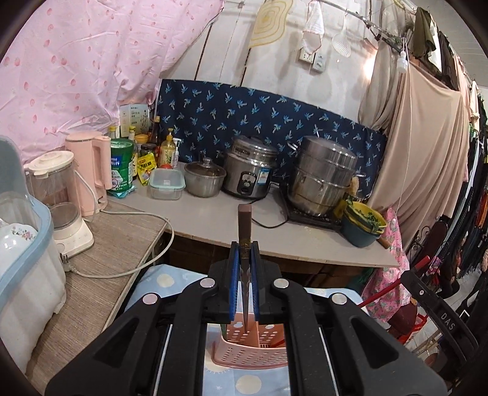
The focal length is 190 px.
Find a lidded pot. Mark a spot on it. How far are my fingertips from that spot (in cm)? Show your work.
Where the fingertips would meet: at (244, 246), depth: about 13.1 cm
Lidded pot: at (204, 178), depth: about 75.3 cm
Forward = object depth - fingertip depth = 75.3 - 13.1 = 62.2 cm
Right of the fingertips: about -16.2 cm
Down from the fingertips: about -11.2 cm
Straight-line distance = sqrt(forward^2 + right^2 + down^2) = sqrt(62.2^2 + (-16.2)^2 + (-11.2)^2) = 65.2 cm
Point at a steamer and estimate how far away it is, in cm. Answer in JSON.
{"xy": [323, 177], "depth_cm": 70.7}
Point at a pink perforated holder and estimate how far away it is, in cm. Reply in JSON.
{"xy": [250, 353], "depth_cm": 21.9}
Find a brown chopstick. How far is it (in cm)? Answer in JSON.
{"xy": [245, 225], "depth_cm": 10.5}
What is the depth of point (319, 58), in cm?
84.2
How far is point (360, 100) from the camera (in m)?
0.972
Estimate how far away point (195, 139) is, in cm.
105.8
